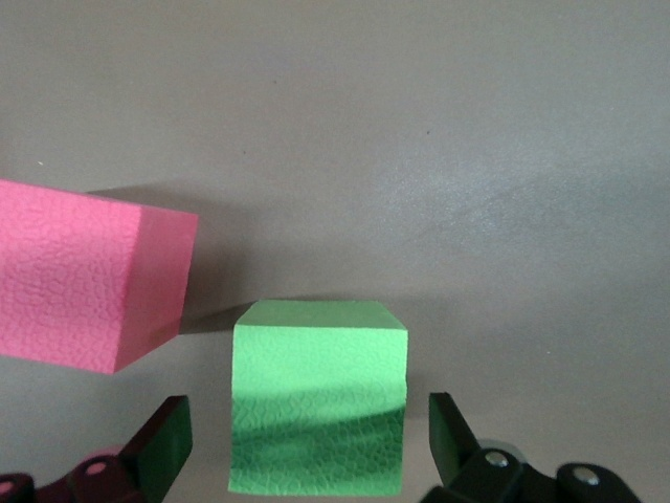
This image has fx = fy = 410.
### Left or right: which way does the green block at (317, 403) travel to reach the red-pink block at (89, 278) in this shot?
left

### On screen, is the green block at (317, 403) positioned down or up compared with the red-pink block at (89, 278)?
down

